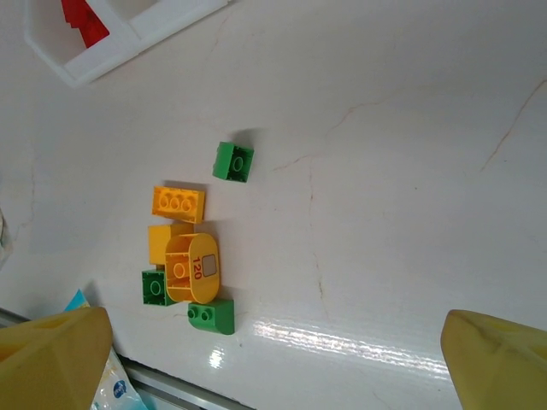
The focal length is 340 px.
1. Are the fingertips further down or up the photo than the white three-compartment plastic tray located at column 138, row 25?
down
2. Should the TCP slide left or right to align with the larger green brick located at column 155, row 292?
left
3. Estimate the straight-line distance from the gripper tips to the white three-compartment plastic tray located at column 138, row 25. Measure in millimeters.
approximately 345 mm
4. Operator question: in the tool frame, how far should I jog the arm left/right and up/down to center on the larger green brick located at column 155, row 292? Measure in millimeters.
112 mm to the left / 141 mm down
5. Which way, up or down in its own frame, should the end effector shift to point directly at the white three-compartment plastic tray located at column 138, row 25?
up
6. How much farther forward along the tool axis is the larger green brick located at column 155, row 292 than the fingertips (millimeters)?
approximately 173 mm
